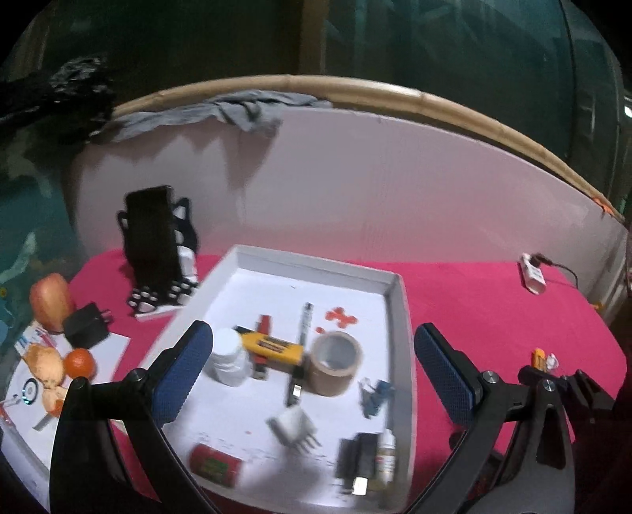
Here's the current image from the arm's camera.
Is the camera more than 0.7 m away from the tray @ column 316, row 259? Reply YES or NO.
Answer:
NO
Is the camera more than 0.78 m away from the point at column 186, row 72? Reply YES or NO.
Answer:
NO
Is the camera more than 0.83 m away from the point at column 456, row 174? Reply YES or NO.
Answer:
NO
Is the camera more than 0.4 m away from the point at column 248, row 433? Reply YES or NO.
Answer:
NO
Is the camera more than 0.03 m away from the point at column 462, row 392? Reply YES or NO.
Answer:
YES
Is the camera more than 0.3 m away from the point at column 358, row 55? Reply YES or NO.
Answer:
YES
